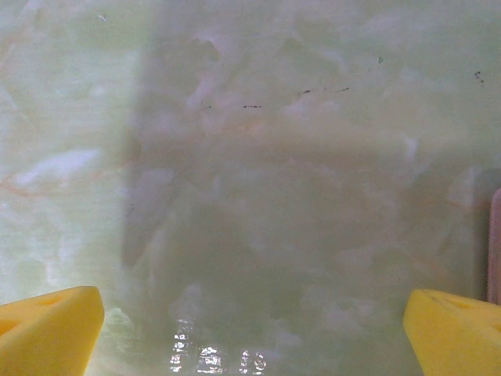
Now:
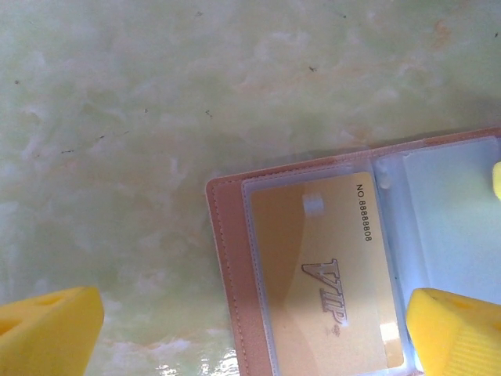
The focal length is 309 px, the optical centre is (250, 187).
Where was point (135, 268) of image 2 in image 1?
[328, 292]
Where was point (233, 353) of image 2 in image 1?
out of view
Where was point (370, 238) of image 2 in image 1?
out of view
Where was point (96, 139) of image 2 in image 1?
[298, 94]
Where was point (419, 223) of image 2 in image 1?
out of view
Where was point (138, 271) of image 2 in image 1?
[332, 297]
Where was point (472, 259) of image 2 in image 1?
out of view
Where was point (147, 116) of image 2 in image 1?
[381, 68]
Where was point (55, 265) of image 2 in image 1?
[214, 269]
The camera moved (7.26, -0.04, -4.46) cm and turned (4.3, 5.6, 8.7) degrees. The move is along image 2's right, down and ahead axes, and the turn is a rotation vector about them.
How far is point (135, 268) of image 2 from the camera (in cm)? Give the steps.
Same point in image 1: (328, 292)
Lens distortion: small
Corrected for the turn = (328, 292) rotated by (-4.3, -5.6, -8.7) degrees = (315, 305)
Parallax in x = 315 - 135 = 180 px
Pixels from centre = 315 - 250 = 65 px
Depth = (focal length * move right - pixels from centre * move ahead) / parallax = (309 * 7.26 - 65 * (-4.46)) / 180 = (2243.34 - (-289.9)) / 180 = 2533.24 / 180 = 14.1 cm
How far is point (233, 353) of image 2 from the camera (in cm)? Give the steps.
Same point in image 1: out of view, so can't triangulate
Estimated depth ≈ 13.9 cm
